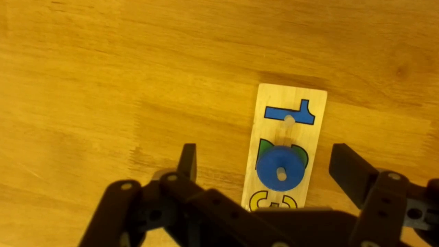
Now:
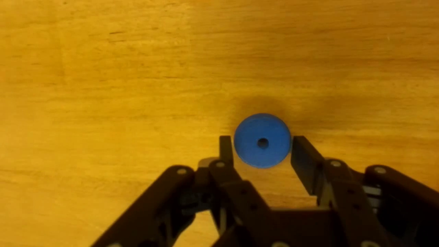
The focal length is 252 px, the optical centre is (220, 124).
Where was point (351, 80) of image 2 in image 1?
[235, 82]
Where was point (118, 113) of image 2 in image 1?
[52, 72]
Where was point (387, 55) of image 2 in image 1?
[261, 68]
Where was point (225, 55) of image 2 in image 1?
[145, 42]
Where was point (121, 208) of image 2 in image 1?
[46, 152]
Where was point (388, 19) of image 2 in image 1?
[265, 41]
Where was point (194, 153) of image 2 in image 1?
[112, 117]
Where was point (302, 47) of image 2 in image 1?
[204, 49]
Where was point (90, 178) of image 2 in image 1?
[21, 124]
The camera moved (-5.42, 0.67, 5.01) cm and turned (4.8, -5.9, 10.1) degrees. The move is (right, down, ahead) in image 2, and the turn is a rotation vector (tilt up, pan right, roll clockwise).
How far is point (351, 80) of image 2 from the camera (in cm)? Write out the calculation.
Same point in image 1: (235, 82)
Lens distortion: small
With the camera's turn undone = (235, 82) rotated by (-4.8, 5.9, -10.1) degrees = (255, 99)
Parallax in x = 255 - 351 = -96 px
Pixels from centre = 255 - 220 = 35 px
Depth = (focal length · move right - pixels from centre · move ahead) / parallax = (252 · (-5.42) - 35 · 5.01) / (-96) = (-1365.84 - 175.35) / (-96) = -1541.19 / (-96) = 16.1 cm
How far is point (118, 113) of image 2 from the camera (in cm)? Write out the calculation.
Same point in image 1: (52, 72)
Lens distortion: small
With the camera's turn undone = (52, 72) rotated by (-4.8, 5.9, -10.1) degrees = (84, 122)
Parallax in x = 84 - 118 = -34 px
Pixels from centre = 84 - 220 = -136 px
Depth = (focal length · move right - pixels from centre · move ahead) / parallax = (252 · (-5.42) - (-136) · 5.01) / (-34) = (-1365.84 - (-681.36)) / (-34) = -684.48 / (-34) = 20.1 cm
